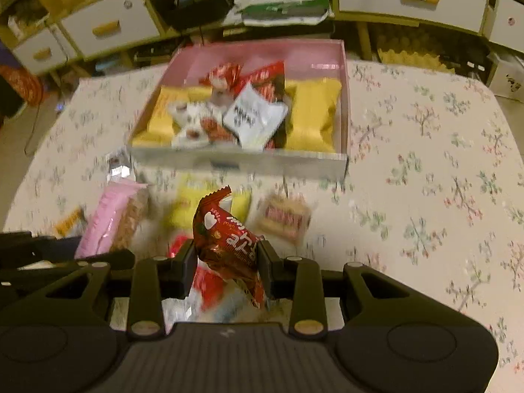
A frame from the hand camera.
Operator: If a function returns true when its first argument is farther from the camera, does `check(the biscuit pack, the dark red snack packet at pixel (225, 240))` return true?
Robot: Yes.
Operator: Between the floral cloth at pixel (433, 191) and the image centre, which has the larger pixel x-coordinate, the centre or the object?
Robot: The object.
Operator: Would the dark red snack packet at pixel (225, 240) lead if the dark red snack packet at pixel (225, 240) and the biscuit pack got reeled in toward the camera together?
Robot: Yes.
